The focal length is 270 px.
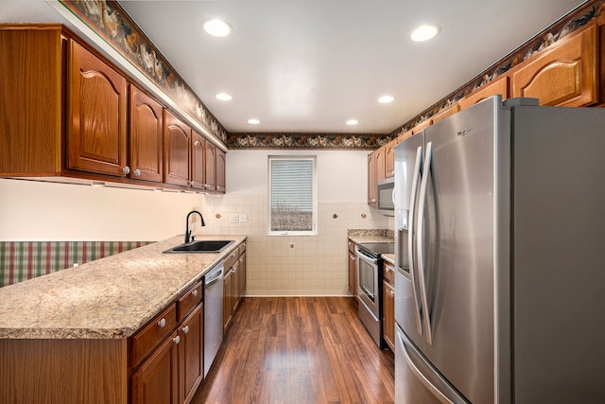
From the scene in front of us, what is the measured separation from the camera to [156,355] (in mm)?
1262

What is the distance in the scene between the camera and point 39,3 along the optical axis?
40.3 inches

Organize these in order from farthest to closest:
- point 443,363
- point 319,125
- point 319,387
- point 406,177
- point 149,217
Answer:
point 319,125, point 149,217, point 319,387, point 406,177, point 443,363

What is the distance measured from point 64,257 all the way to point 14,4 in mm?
2538

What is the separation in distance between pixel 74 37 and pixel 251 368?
2.47 m

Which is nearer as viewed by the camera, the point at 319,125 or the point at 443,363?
the point at 443,363

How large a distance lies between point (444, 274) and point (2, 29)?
2204 mm

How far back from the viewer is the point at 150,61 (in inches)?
69.2

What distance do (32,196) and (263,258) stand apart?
2.68 metres

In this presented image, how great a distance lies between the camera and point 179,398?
153 cm

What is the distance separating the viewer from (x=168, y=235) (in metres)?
3.28

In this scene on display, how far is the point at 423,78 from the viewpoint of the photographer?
7.35ft

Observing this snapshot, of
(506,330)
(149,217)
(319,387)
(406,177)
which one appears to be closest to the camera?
(506,330)

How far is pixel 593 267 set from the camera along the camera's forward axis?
3.30ft

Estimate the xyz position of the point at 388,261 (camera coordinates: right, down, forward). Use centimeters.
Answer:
(76, 53, 237)

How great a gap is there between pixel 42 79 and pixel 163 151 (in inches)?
35.1

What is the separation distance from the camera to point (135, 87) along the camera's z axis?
1634 millimetres

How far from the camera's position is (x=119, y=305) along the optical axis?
1.22m

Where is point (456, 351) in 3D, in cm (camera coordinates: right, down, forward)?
(67, 66, 118)

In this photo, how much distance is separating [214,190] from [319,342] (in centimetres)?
214

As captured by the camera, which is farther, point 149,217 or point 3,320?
point 149,217

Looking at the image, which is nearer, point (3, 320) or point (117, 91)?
point (3, 320)

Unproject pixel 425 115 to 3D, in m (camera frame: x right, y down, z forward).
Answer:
(1.42, -0.99, 3.08)
